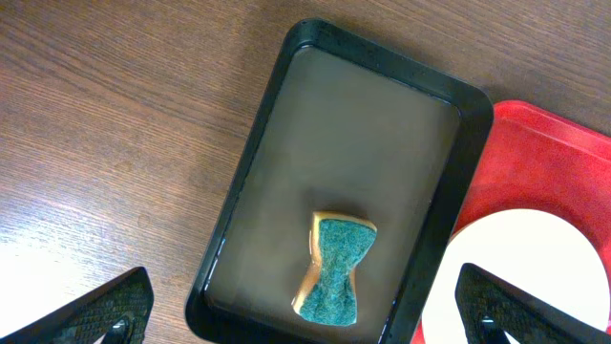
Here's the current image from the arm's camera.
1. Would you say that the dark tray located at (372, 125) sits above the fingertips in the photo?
Yes.
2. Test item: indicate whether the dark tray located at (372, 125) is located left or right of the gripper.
Right.
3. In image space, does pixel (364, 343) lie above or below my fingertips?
Below.
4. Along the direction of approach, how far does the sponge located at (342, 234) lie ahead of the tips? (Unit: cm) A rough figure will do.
Approximately 14 centimetres.
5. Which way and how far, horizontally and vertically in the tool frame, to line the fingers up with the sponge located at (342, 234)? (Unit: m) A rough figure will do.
0.03 metres right and 0.09 metres down.
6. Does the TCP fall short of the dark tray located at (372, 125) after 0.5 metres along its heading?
No.
